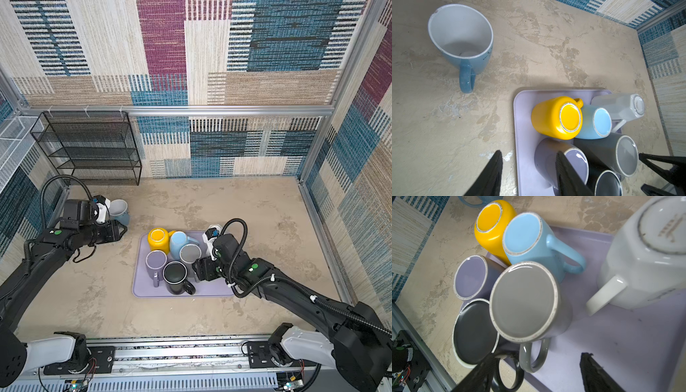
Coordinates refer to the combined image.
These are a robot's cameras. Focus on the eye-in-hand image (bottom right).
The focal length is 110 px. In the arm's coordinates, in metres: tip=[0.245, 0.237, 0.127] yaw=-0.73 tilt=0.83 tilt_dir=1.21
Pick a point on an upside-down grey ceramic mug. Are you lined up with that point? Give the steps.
Upside-down grey ceramic mug: pixel (522, 301)
Spot straight below the gripper: (560, 346)
Error right in the image: about -0.014 m
Error up in the image: about 0.048 m
Image right, in the arm's axes = (cos(yaw), sin(yaw)) = (cos(-0.73), sin(-0.73)) = (0.745, -0.667)
Image up, in the arm's axes = (-sin(yaw), cos(yaw)) = (0.667, 0.745)
Move = error right * image right + error up * image up = -0.014 * (0.745, -0.667) + 0.048 * (0.667, 0.745) = (0.022, 0.045) m
New position = tip + move = (0.245, 0.237) + (0.022, 0.045) = (0.267, 0.282) m
Length of the move = sqrt(0.022^2 + 0.045^2) = 0.050 m
Lined up (within 0.02 m)? 0.050 >= 0.02, so no
